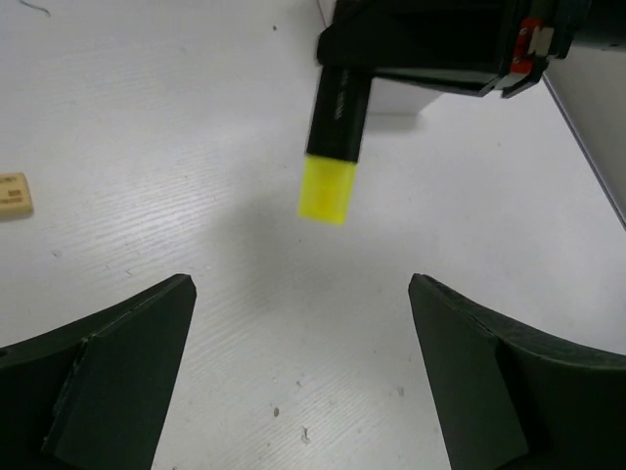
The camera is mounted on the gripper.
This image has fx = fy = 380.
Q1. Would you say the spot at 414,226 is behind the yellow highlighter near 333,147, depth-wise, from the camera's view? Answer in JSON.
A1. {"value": true}

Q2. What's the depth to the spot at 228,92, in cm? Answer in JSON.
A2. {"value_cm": 31.3}

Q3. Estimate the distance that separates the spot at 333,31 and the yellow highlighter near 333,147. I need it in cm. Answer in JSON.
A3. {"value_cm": 5.0}

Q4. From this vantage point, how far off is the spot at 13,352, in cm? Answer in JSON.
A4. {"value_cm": 7.5}

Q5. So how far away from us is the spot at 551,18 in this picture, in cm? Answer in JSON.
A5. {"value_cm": 14.0}

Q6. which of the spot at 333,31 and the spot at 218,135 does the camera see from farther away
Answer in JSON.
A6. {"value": "spot at 218,135"}

